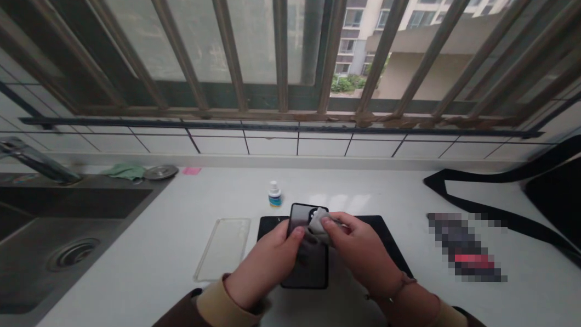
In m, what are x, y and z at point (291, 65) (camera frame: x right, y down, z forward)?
(0.005, -0.363, 0.523)

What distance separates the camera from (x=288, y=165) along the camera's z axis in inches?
21.52

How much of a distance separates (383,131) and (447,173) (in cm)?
28.3

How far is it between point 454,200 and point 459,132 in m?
0.25

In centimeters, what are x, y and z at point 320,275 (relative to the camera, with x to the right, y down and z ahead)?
(4.8, 23.7, 26.0)

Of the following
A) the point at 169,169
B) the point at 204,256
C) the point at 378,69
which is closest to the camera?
the point at 204,256

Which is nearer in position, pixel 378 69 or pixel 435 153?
pixel 378 69

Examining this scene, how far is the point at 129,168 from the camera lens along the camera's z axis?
1.718 ft

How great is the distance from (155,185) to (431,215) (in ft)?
2.38

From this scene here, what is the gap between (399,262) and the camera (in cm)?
30.8

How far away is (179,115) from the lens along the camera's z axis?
0.47 metres

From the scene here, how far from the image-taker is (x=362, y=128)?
474mm

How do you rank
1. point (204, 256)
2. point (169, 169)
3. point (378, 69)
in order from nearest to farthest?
point (204, 256) → point (378, 69) → point (169, 169)

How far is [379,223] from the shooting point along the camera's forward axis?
15.02 inches

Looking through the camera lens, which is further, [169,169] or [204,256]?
[169,169]

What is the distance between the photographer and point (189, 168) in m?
0.56

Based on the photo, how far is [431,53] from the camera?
1.191 ft

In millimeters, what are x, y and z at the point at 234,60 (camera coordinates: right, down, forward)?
(-114, -279, 387)

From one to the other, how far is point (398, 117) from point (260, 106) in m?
0.39

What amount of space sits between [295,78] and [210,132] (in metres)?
0.32

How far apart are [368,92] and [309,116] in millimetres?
150

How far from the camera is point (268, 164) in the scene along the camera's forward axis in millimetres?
552

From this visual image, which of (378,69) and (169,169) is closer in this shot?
(378,69)
